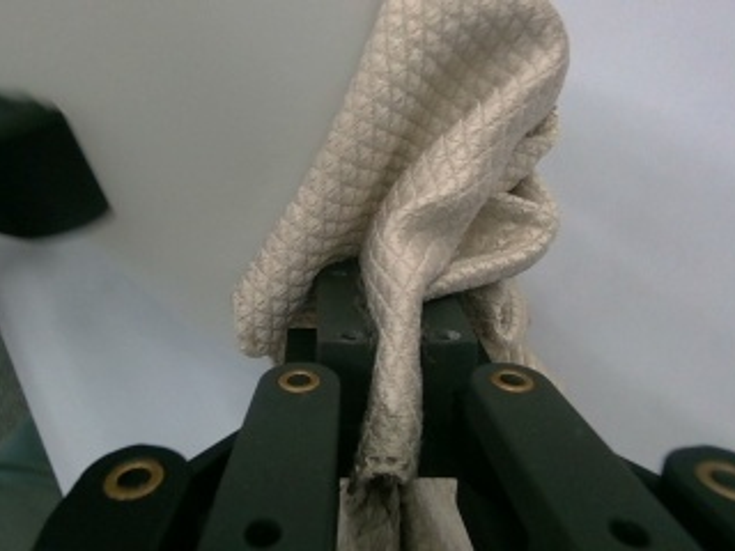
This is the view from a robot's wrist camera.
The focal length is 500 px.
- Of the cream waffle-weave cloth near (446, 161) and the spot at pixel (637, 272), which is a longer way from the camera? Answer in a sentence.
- For the cream waffle-weave cloth near (446, 161) versus the spot at pixel (637, 272), the deeper object is the spot at pixel (637, 272).
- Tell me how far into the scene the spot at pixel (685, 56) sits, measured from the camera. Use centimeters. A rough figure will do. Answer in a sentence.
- From where the picture was taken, the spot at pixel (685, 56) is about 17 cm away.
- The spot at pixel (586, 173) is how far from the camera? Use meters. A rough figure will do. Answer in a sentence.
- From where the picture was taken, the spot at pixel (586, 173) is about 0.16 m away.
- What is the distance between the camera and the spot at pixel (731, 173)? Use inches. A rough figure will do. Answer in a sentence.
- In this image, the depth of the spot at pixel (731, 173) is roughly 6 in.
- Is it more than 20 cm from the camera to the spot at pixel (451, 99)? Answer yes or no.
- no
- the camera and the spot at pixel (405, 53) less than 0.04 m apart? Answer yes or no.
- no
